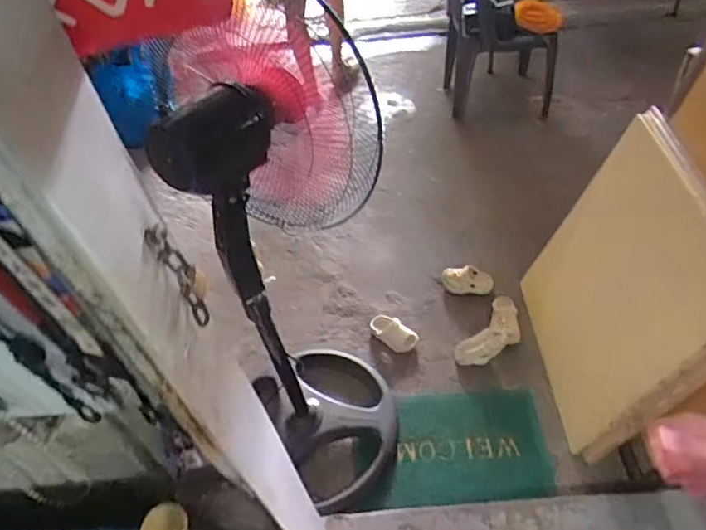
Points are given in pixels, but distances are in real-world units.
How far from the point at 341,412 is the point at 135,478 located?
81.0cm

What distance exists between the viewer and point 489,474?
4.600 feet

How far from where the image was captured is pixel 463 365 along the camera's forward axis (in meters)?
1.614

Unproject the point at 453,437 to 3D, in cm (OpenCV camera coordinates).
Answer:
(28.0, 47.8, 147.1)

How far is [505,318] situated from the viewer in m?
1.610

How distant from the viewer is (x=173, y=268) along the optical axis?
528 mm

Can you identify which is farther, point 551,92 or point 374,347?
point 551,92

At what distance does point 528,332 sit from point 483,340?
0.244m

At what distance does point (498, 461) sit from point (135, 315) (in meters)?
1.205

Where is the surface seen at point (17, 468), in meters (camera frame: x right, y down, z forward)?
(-0.429, 0.261, 0.717)

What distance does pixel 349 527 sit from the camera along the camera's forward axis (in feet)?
4.183

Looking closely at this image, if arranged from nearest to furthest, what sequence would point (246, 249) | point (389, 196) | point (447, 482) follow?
point (246, 249) → point (447, 482) → point (389, 196)

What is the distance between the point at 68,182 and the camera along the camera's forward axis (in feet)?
1.278

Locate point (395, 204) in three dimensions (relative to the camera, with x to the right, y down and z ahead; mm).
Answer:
(176, -247, 2174)

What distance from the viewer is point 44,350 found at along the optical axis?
52.9cm

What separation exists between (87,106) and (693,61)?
126.4 cm

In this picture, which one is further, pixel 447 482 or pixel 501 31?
pixel 501 31

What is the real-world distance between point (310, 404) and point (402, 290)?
0.613m

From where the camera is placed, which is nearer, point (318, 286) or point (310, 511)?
point (310, 511)

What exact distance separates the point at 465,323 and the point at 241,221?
970 mm

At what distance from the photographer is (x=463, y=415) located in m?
1.508

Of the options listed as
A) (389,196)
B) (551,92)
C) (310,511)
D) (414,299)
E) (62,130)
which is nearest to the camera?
(62,130)

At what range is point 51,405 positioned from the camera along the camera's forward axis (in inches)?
25.57
